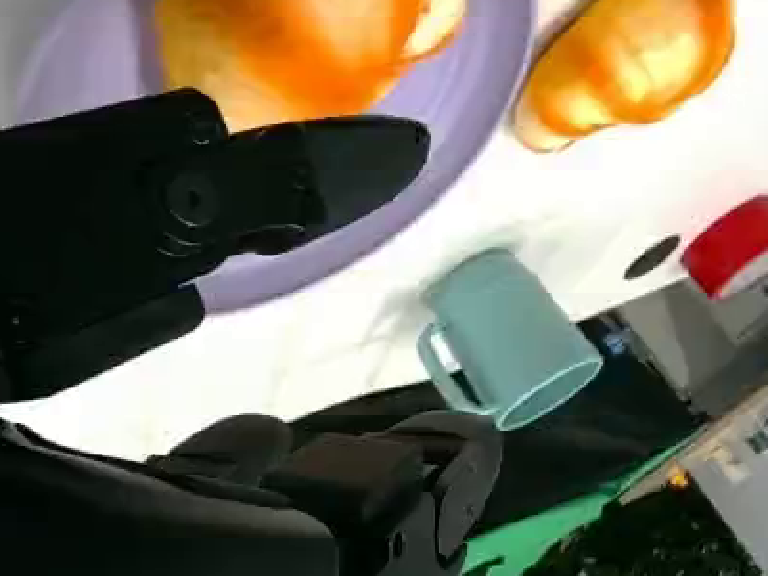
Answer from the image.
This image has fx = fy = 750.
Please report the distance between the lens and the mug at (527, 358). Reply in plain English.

The range from the camera to the mug at (527, 358) is 17.4 in.

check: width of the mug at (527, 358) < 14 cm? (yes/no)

Yes.

